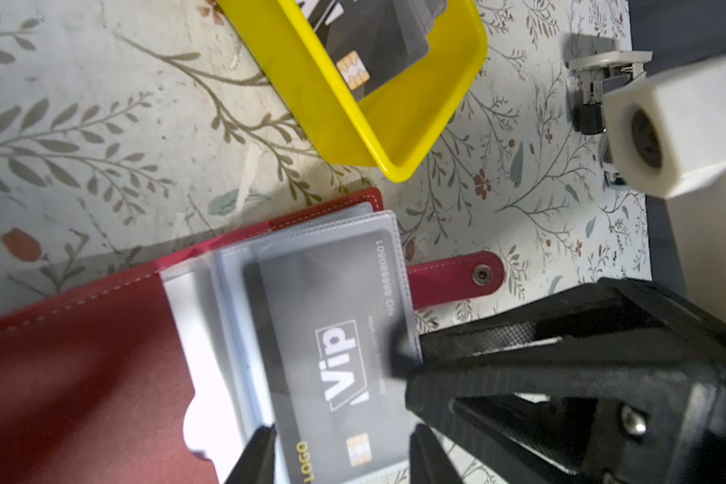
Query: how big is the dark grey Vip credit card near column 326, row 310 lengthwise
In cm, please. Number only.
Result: 7.5
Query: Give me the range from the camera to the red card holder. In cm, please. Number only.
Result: 10.1
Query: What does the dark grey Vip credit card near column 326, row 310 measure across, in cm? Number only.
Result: 4.0
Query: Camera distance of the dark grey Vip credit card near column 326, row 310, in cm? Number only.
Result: 12.6
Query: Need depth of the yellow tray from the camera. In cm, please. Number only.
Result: 13.3
